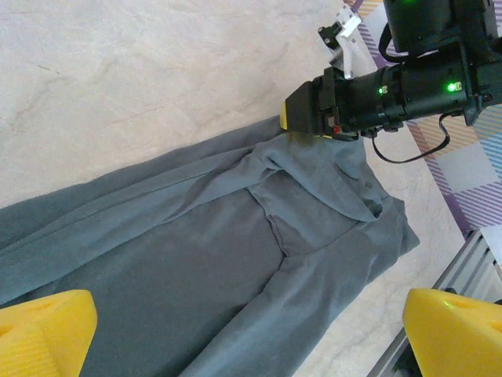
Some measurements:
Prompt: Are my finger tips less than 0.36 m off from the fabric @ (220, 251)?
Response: Yes

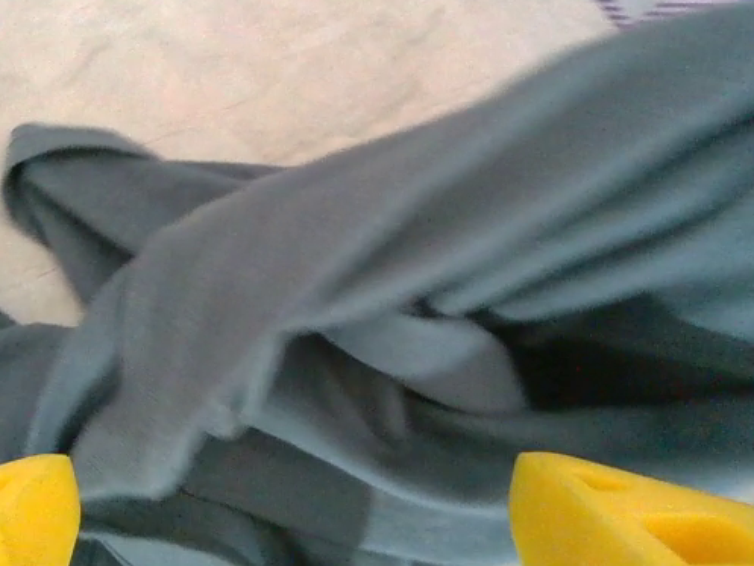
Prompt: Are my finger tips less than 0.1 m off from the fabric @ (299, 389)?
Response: Yes

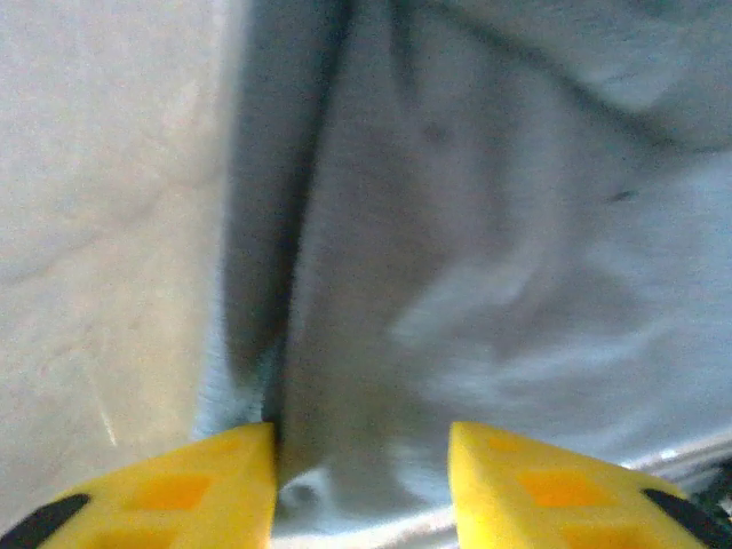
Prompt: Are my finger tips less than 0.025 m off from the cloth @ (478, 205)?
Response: No

